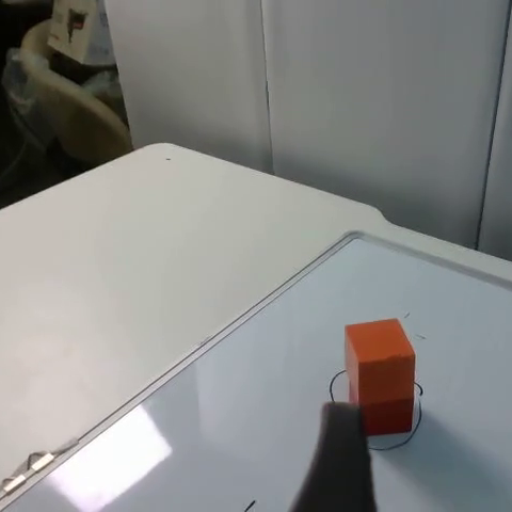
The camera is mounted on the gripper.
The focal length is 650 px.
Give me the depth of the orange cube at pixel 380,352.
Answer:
54.2 centimetres
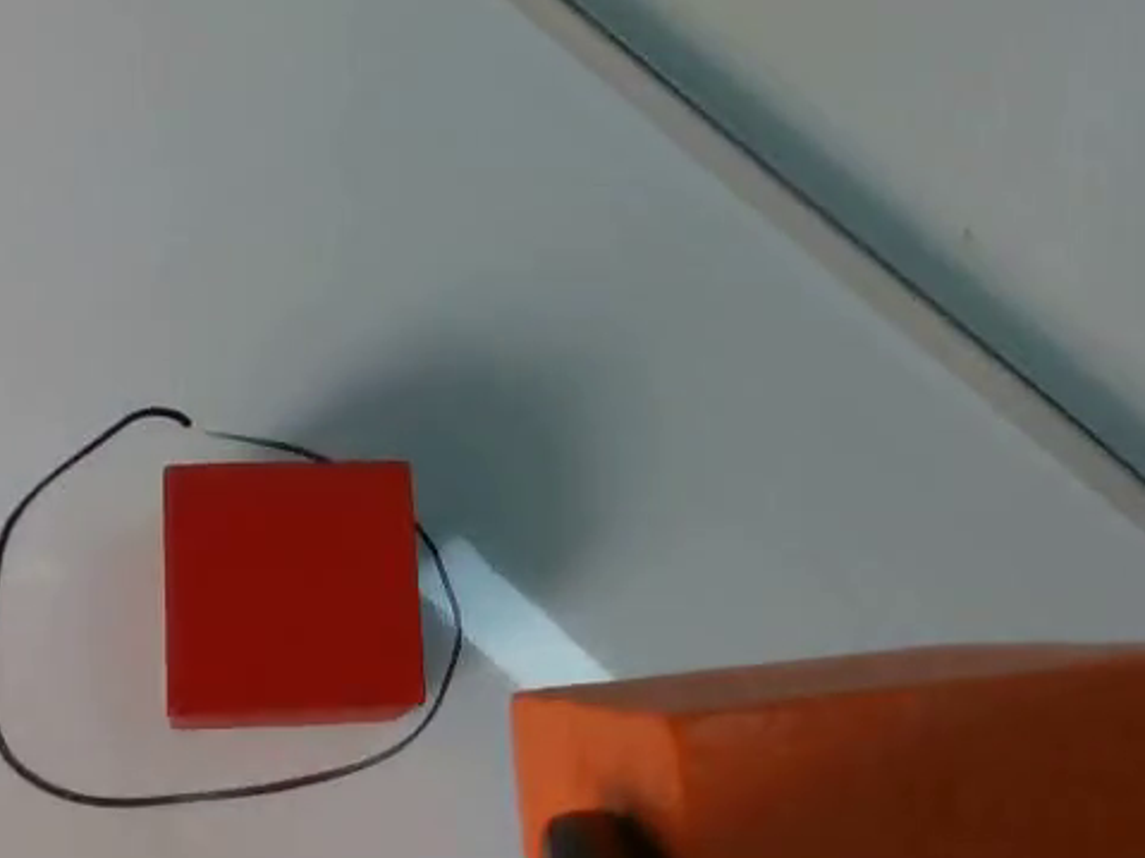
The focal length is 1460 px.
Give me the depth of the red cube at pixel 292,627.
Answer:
27.4 centimetres
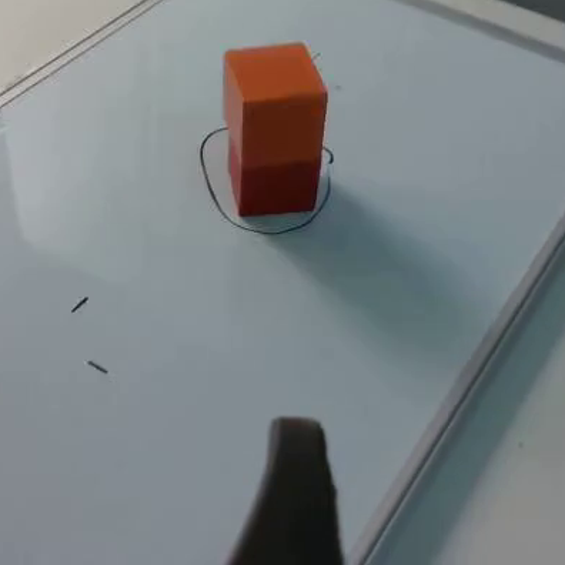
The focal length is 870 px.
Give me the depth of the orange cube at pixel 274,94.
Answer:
48.0 centimetres
